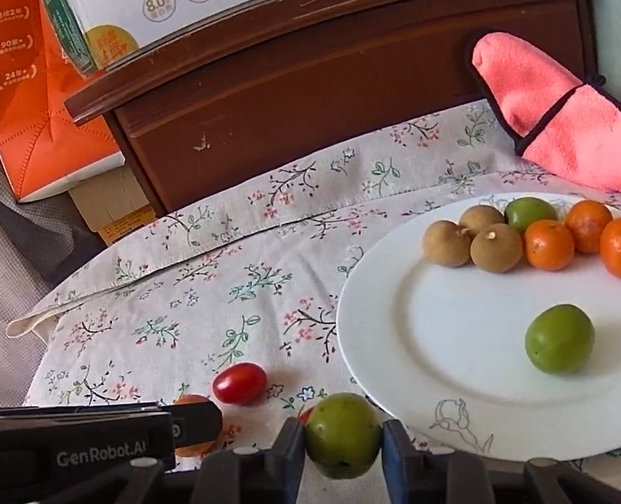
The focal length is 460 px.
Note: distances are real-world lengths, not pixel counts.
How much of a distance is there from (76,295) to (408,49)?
0.373 meters

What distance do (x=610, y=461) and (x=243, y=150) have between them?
363mm

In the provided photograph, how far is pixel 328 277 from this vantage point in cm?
30.8

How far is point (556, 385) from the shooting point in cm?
17.9

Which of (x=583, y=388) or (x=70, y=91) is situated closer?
(x=583, y=388)

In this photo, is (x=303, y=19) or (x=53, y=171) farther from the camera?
(x=53, y=171)

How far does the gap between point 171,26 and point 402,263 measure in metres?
0.304

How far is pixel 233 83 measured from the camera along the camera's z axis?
37.6 centimetres

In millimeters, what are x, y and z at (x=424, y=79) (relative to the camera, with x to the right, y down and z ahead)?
(97, -154, 384)

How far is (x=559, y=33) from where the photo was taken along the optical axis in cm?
36.0

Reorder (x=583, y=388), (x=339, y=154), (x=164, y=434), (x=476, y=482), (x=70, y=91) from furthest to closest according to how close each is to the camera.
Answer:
1. (x=70, y=91)
2. (x=339, y=154)
3. (x=583, y=388)
4. (x=164, y=434)
5. (x=476, y=482)

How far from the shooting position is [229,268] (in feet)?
1.204

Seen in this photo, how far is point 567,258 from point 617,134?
0.149 m

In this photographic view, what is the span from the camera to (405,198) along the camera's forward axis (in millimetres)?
370

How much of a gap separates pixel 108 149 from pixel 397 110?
12.17 inches

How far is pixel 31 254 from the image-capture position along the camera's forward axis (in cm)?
52.9

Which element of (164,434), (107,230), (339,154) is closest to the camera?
(164,434)

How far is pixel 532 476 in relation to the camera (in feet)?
0.247

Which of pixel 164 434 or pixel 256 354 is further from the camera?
pixel 256 354

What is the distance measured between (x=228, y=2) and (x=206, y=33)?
6.9 centimetres

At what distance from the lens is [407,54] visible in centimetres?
37.2

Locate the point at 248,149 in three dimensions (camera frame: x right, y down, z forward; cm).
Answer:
(-5.5, -9.2, 40.9)

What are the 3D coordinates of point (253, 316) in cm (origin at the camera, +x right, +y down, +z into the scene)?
(-3.7, 4.1, 29.9)
